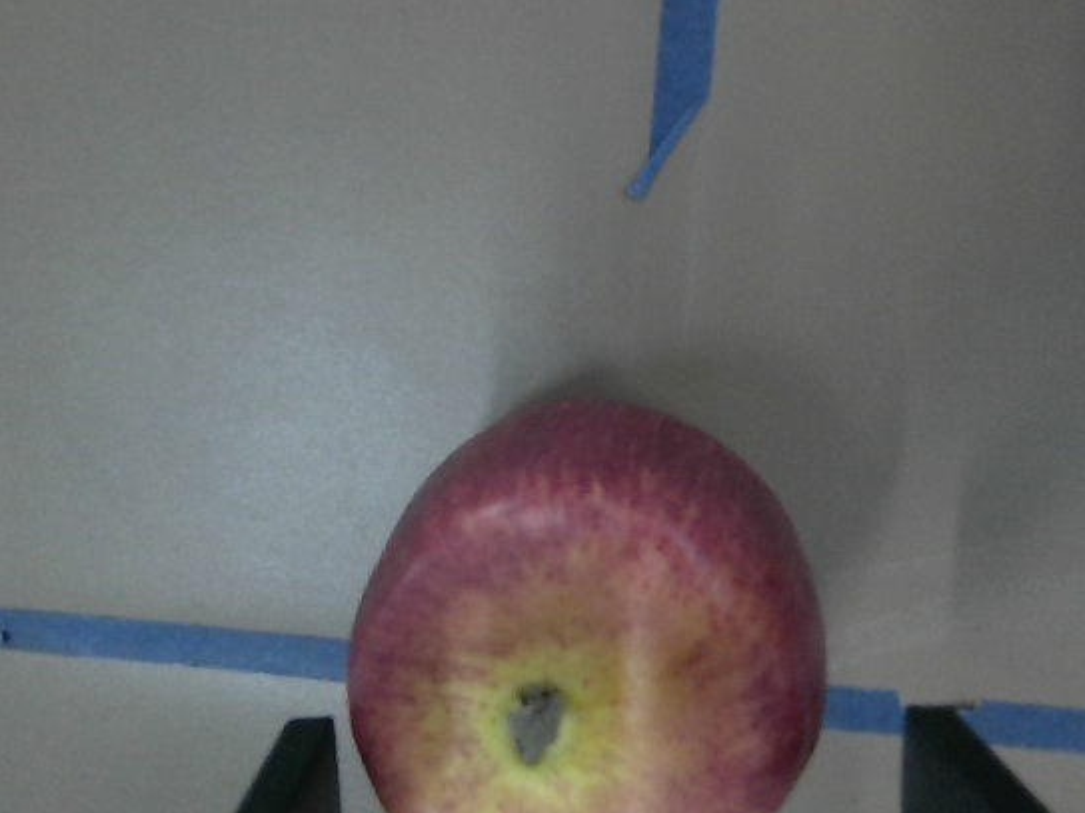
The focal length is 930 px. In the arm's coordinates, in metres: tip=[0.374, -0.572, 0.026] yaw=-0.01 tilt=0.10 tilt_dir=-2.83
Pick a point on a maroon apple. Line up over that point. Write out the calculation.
Maroon apple: pixel (588, 678)
Where the gripper would land: (613, 733)
Error right in the image ≈ -0.002 m
Error up in the image ≈ 0.027 m
Image right, in the arm's axes = (cos(yaw), sin(yaw)) = (cos(-0.01), sin(-0.01)) = (1.000, -0.010)
Image up, in the arm's axes = (-sin(yaw), cos(yaw)) = (0.010, 1.000)
Move = error right × image right + error up × image up = -0.002 × (1.000, -0.010) + 0.027 × (0.010, 1.000) = (-0.002, 0.027) m
New position = tip + move = (0.374, -0.572) + (-0.002, 0.027) = (0.372, -0.545) m
Distance to move = √((-0.002)² + 0.027²) = 0.027 m
Already lined up (within 0.02 m)? 0.027 ≥ 0.02, so no
